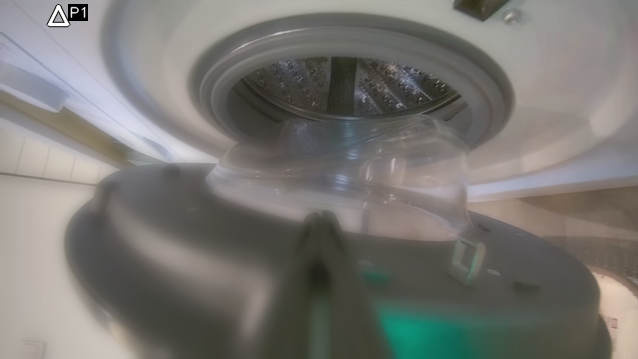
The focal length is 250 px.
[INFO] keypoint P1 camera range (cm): 13
